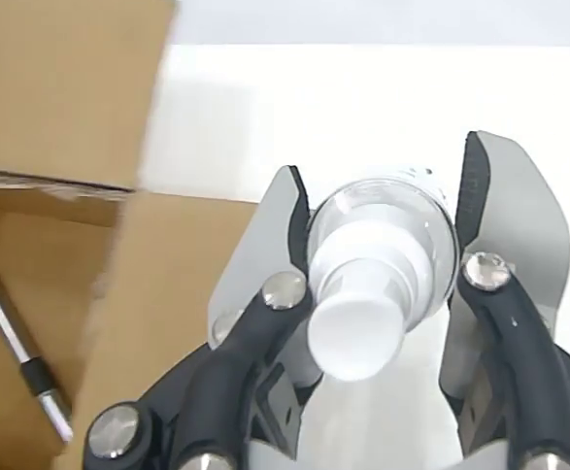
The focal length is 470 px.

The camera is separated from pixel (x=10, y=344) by 48.6 centimeters.
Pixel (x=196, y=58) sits 49.3 centimeters from the camera.
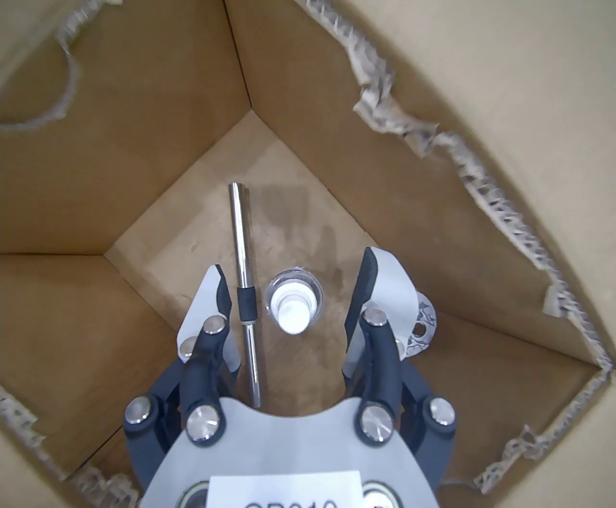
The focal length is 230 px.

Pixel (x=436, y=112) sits 9.7 centimeters from the camera.
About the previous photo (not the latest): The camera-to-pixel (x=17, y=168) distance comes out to 32.7 centimeters.
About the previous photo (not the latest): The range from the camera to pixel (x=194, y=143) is 47.5 centimeters.
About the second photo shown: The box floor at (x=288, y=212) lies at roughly 25.2 centimeters from the camera.
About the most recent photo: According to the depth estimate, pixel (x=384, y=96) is 10.1 centimeters from the camera.
